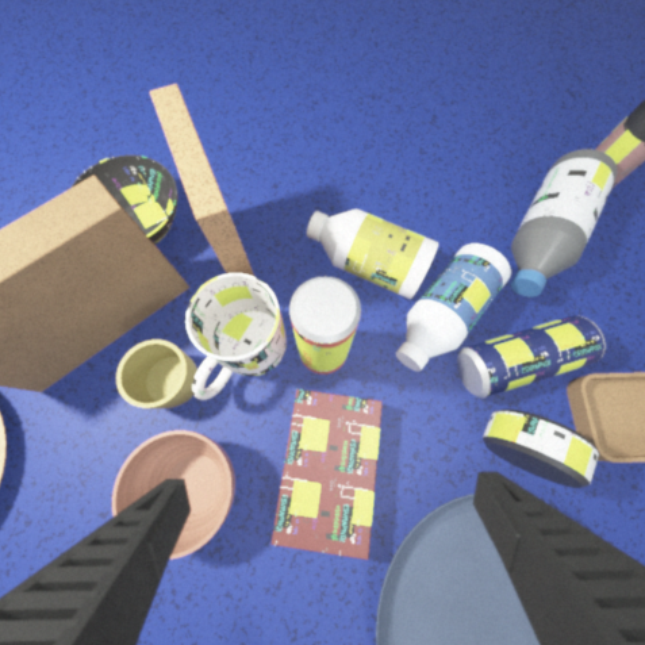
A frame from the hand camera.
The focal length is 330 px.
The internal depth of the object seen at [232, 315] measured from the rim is 85 millimetres.
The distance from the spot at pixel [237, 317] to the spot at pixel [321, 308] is 165 millimetres.
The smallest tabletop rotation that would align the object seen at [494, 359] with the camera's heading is 72 deg.
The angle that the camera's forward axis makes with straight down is 19 deg.
